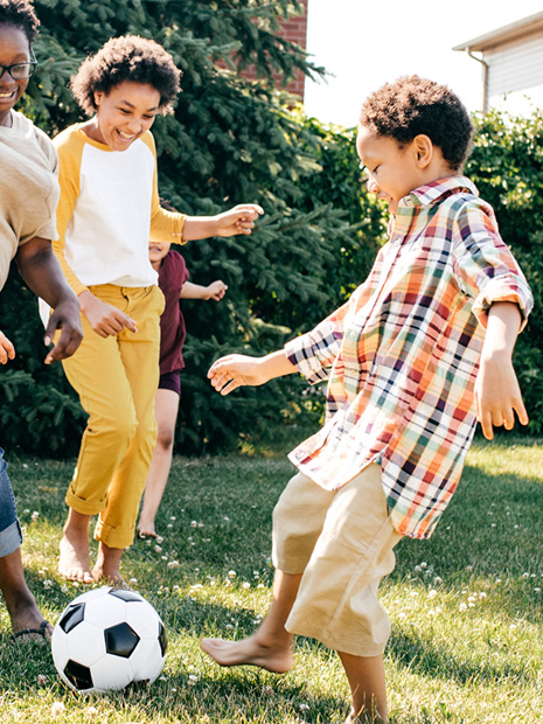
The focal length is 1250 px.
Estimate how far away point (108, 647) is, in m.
3.14
